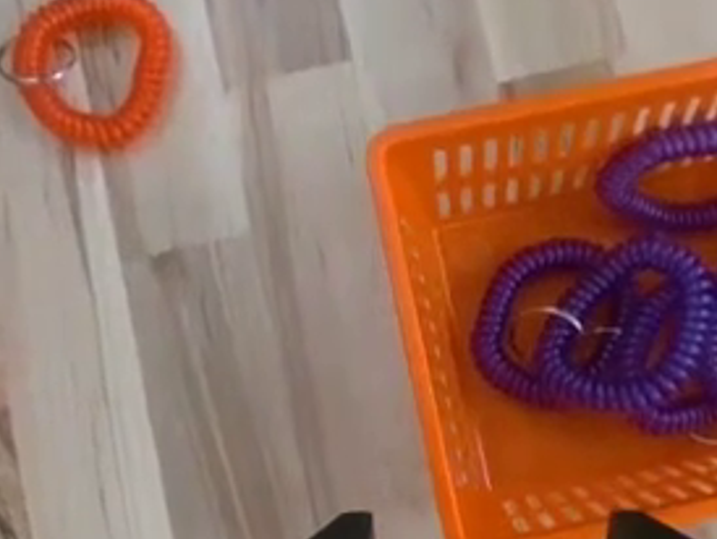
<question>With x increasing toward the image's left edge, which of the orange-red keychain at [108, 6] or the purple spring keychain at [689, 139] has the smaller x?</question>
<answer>the purple spring keychain</answer>
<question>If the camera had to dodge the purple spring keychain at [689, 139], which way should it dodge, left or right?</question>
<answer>left</answer>
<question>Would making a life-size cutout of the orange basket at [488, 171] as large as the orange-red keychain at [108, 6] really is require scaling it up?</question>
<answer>no</answer>
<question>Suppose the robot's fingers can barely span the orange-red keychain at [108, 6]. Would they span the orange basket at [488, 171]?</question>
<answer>no</answer>
